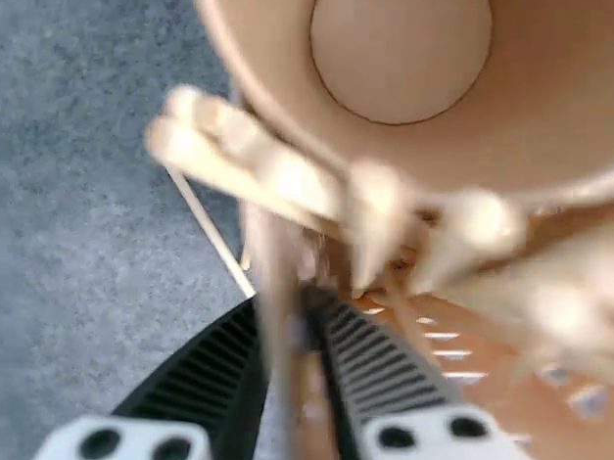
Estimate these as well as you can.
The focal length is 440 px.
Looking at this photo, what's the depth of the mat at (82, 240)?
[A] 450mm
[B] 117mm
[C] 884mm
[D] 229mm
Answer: D
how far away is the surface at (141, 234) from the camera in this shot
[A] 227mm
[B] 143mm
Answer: A
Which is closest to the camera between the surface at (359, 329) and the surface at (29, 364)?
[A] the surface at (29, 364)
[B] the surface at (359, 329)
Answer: B
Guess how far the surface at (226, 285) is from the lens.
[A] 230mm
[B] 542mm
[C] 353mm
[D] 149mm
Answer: A
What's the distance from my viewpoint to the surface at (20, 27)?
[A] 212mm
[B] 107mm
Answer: A
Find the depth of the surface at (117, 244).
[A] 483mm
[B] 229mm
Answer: B
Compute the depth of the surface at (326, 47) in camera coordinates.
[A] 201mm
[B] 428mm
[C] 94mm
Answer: A
